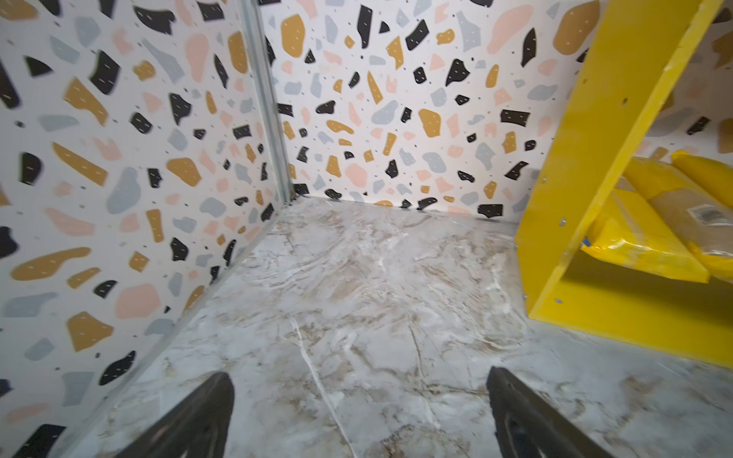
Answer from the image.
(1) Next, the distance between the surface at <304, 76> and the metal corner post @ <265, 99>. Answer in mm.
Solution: Around 99 mm.
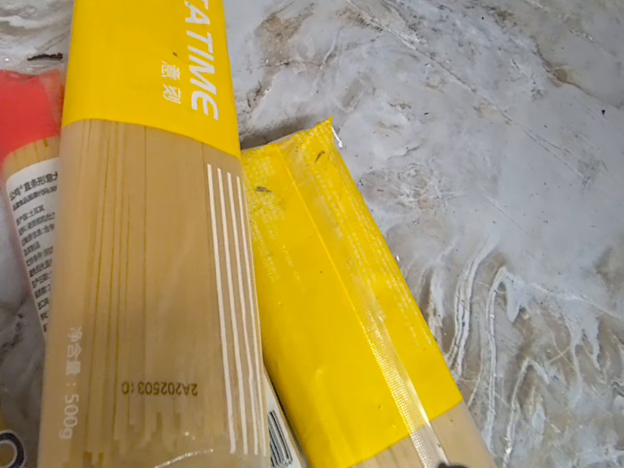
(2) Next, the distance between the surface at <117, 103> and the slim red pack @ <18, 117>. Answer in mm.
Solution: Around 47 mm.
